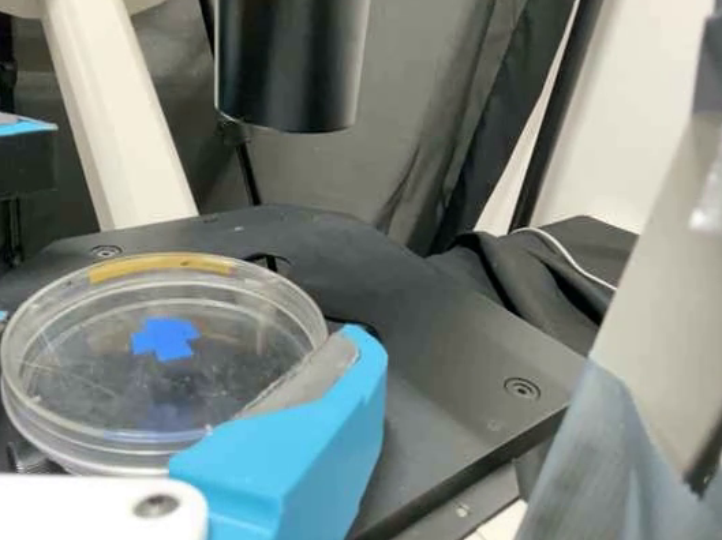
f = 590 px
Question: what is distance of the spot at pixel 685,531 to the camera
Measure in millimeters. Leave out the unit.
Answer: 90

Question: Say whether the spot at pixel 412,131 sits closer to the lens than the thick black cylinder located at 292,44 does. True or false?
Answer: False.

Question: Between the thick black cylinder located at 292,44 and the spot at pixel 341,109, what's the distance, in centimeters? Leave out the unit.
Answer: 2.6

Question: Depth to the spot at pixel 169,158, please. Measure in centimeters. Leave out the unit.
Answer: 32.3

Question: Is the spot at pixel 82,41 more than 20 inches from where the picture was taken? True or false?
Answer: False.

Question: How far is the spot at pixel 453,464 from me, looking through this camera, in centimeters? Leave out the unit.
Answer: 18.1

